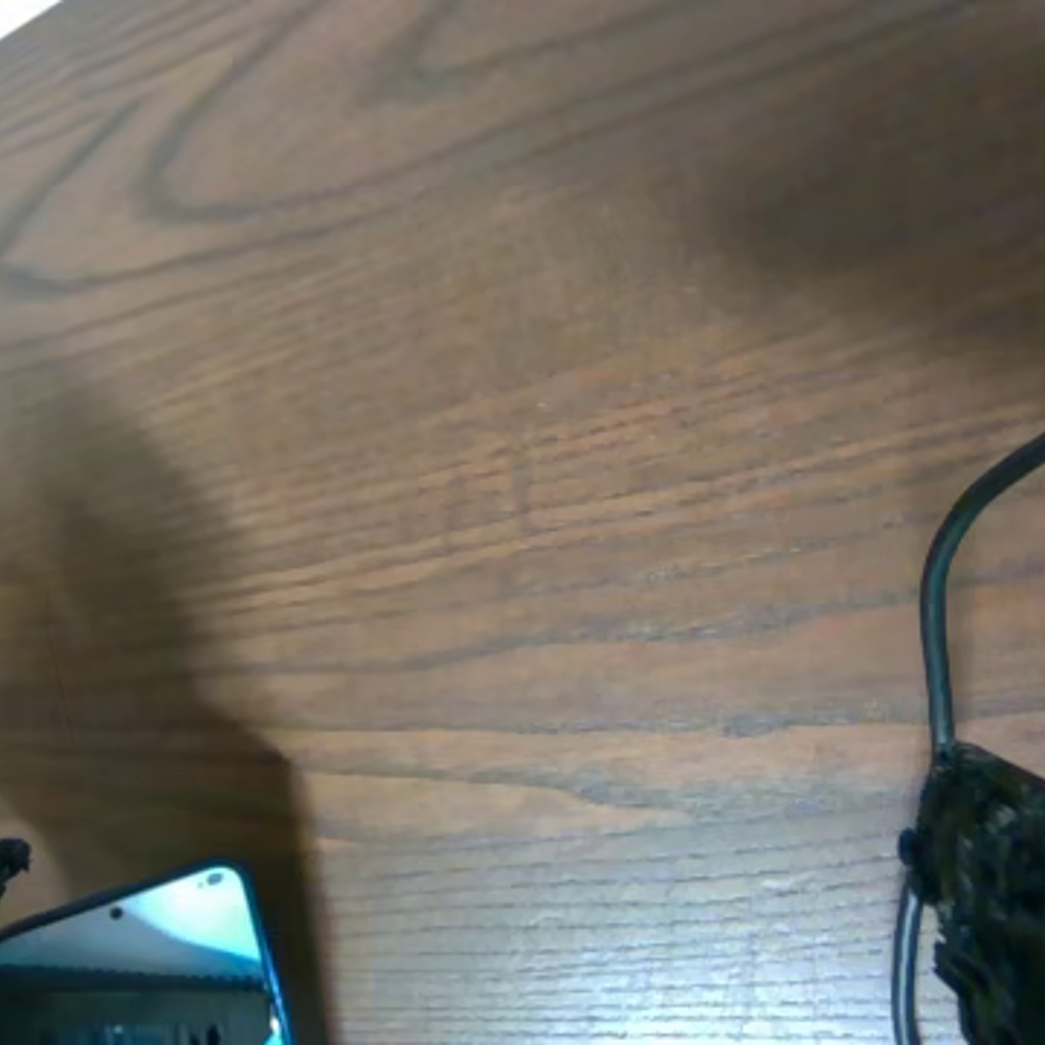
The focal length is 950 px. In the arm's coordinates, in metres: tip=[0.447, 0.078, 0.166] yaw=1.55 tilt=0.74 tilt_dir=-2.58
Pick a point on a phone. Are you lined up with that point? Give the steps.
Phone: pixel (137, 968)
Going straight down, the gripper lands at: (711, 753)
Gap right in the image ~ -0.157 m
Gap up in the image ~ -0.064 m
Image right, in the arm's axes = (cos(yaw), sin(yaw)) = (cos(1.55), sin(1.55)) = (0.021, 1.000)
Image up, in the arm's axes = (-sin(yaw), cos(yaw)) = (-1.000, 0.021)
Move = gap right * image right + gap up * image up = -0.157 * (0.021, 1.000) + (-0.064) * (-1.000, 0.021) = (0.061, -0.158) m
New position = tip + move = (0.447, 0.078) + (0.061, -0.158) = (0.508, -0.080) m
Distance to move = sqrt(0.061**2 + (-0.158)**2) = 0.169 m
Lined up (within 0.02 m)? 0.169 >= 0.02, so no
